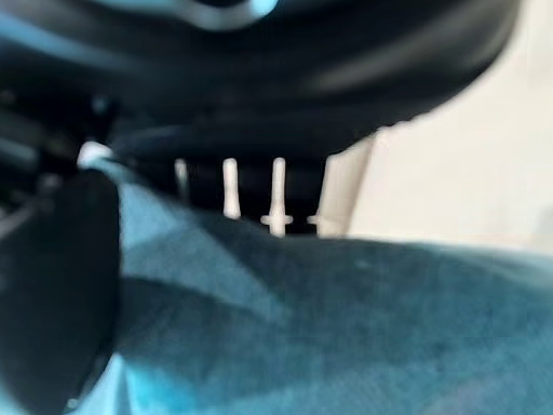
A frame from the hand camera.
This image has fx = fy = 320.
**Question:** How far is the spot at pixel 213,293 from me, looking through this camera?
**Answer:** Roughly 0.094m from the viewpoint.

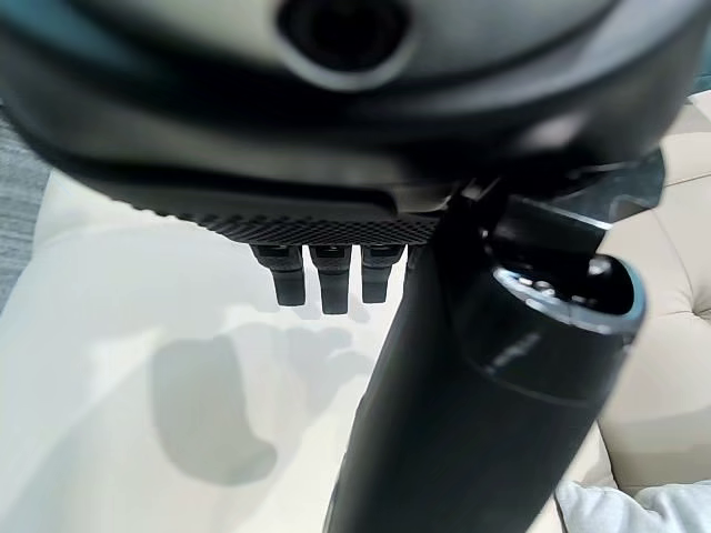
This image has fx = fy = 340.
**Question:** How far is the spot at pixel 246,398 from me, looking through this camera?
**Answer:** Roughly 0.183m from the viewpoint.

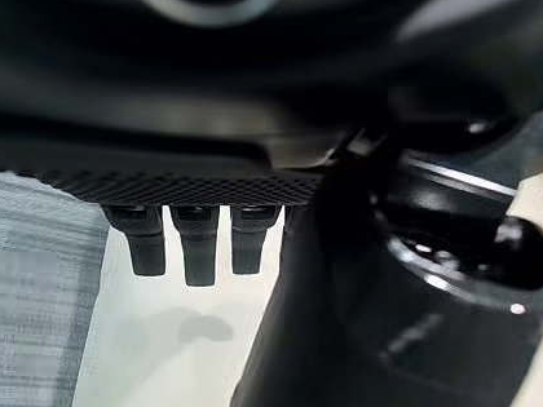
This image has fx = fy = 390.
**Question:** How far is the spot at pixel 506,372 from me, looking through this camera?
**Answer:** Roughly 0.061m from the viewpoint.

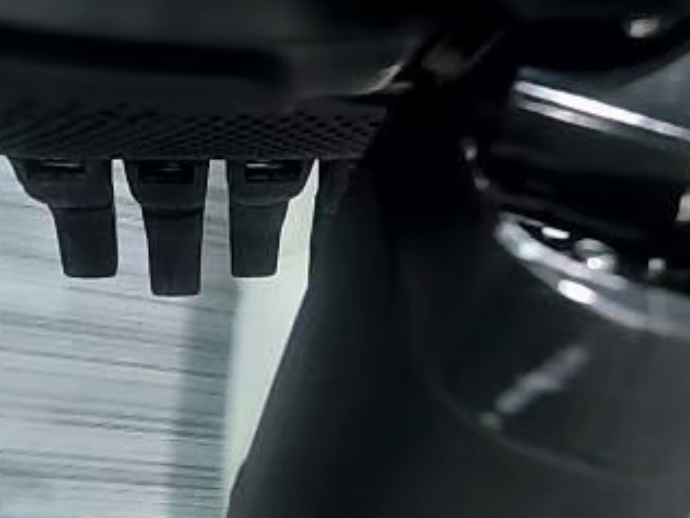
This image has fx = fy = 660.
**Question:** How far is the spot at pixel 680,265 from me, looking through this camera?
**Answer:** Roughly 0.069m from the viewpoint.

